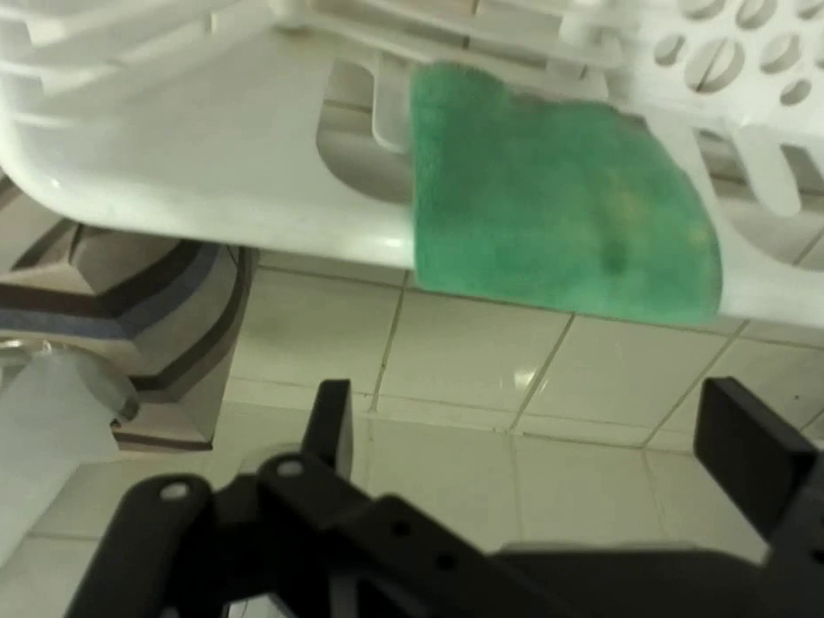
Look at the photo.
Prompt: Quick one: is the green towel under 200 mm wide?
Response: Yes

Prompt: What distance is the green towel from the camera at? A rough figure will do.
Response: 214 mm.

